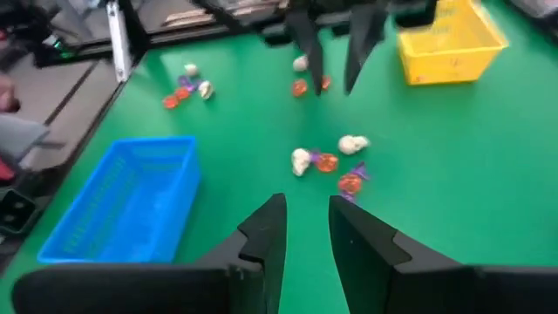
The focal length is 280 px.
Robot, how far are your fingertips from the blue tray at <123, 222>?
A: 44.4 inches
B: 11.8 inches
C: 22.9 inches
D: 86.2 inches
B
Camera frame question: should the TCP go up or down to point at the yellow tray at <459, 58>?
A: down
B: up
B
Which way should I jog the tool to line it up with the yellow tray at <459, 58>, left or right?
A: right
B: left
A
